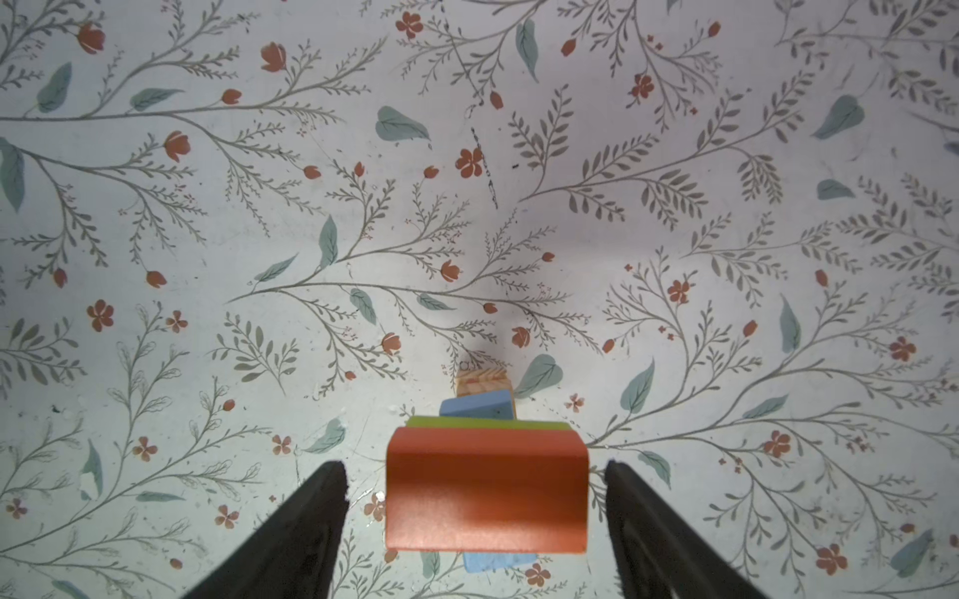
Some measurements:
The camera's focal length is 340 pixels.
**How much should the hand move in the plane normal to the approach direction to point right at the orange block at pixel <484, 489> (inches)?**
0.1 to the right, 0.2 down

